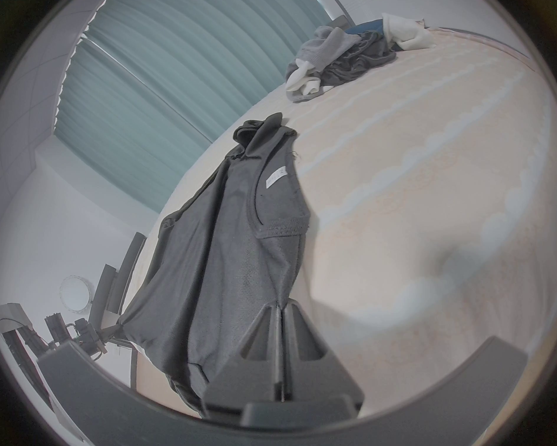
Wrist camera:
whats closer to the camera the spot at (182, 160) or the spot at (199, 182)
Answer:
The spot at (199, 182).
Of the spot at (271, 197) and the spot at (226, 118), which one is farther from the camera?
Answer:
The spot at (226, 118).
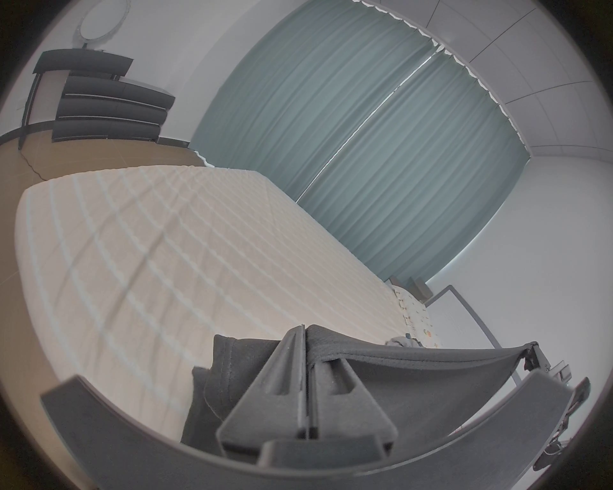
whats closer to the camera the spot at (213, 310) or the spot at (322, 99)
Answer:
The spot at (213, 310).
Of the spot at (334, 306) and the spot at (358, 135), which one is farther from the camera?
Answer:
The spot at (358, 135).
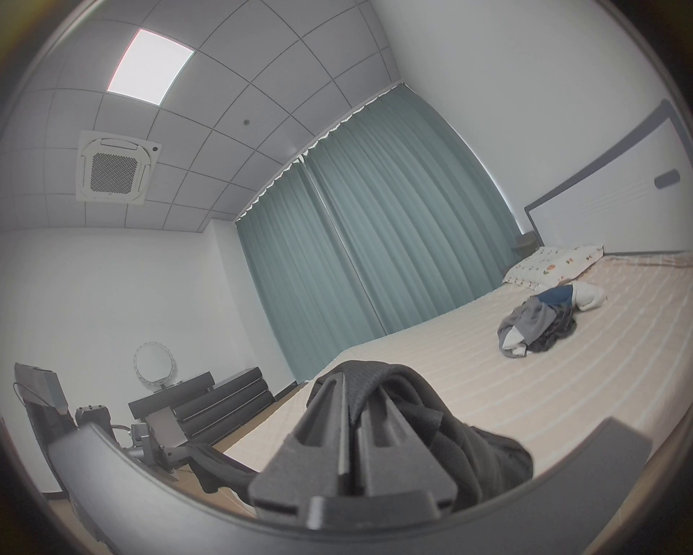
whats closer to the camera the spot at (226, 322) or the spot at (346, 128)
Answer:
The spot at (346, 128).
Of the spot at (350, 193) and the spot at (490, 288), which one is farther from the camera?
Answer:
The spot at (350, 193).
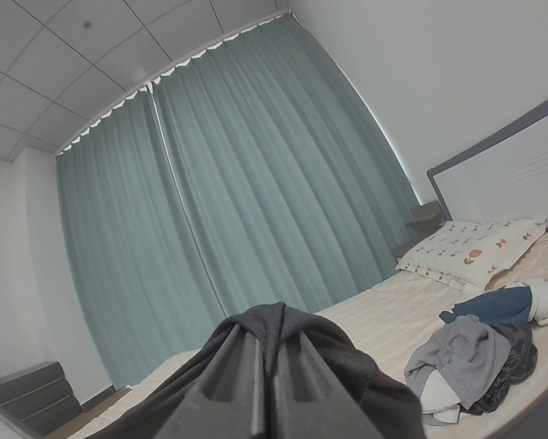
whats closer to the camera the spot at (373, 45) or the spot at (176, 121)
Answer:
The spot at (373, 45).
